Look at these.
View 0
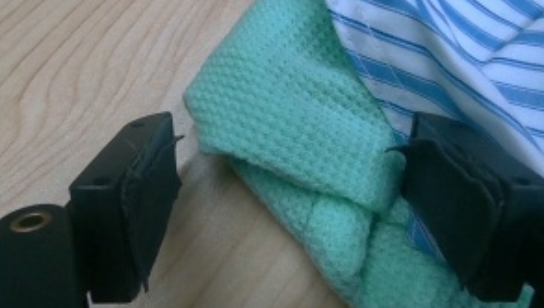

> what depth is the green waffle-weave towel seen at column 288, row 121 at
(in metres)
0.087
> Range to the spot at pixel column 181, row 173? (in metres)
0.109
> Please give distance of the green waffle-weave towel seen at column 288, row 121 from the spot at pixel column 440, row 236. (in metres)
0.038
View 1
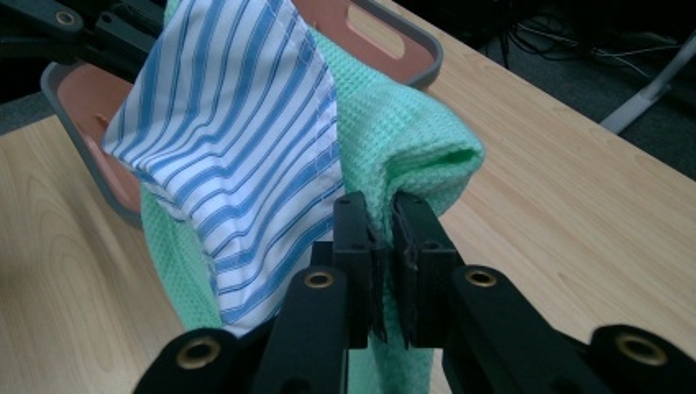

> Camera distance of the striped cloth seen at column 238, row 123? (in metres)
0.127
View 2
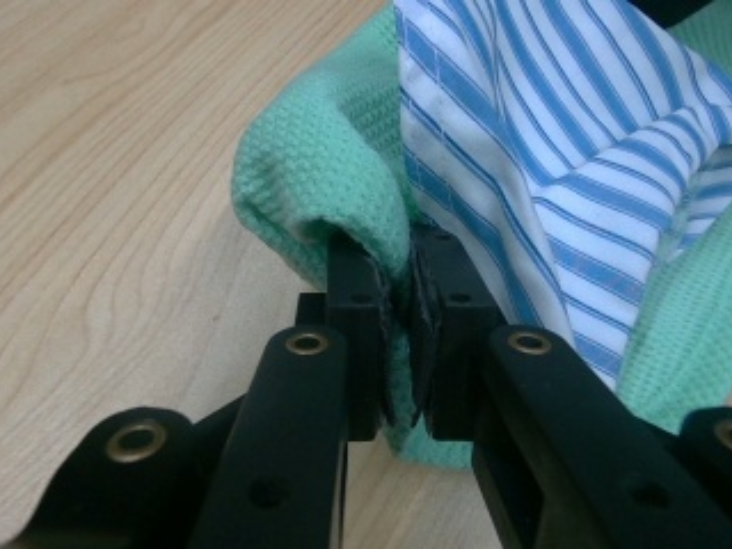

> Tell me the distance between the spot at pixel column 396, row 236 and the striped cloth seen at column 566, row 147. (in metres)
0.056
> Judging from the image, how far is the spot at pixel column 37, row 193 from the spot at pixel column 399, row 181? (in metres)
0.127
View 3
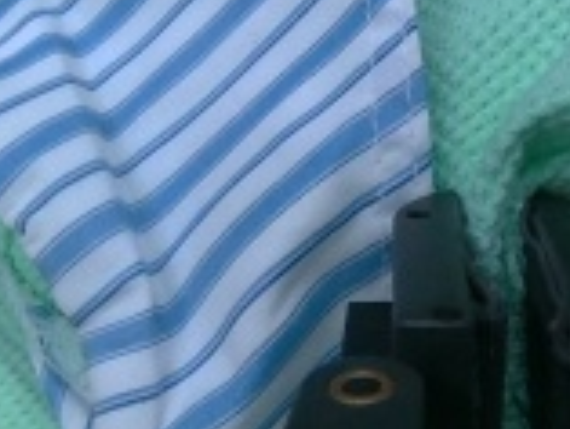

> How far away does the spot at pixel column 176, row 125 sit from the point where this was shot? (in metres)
0.122
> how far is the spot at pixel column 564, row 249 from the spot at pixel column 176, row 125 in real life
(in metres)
0.063
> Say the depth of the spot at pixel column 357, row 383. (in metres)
0.070
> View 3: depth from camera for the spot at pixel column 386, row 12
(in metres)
0.098
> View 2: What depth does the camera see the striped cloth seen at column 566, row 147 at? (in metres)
0.123
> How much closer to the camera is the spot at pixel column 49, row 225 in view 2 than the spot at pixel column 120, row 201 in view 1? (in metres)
0.058
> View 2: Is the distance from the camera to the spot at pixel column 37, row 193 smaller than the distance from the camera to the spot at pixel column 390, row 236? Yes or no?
no
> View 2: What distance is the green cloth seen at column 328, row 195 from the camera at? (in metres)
0.093
